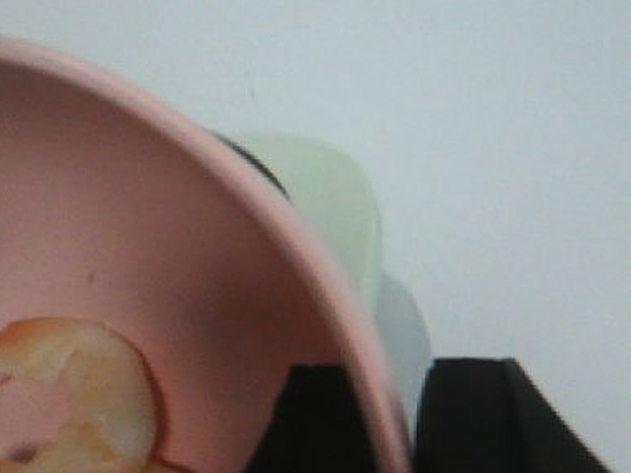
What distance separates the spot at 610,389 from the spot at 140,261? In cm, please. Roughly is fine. Around 24 centimetres, point to point.
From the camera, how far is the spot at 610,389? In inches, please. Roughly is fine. 13 inches, roughly.
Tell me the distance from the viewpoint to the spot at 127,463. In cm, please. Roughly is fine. About 16 centimetres.
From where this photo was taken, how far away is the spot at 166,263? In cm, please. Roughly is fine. The depth is 15 centimetres.
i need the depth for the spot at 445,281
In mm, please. Roughly 367 millimetres.
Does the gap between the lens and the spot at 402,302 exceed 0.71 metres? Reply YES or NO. NO
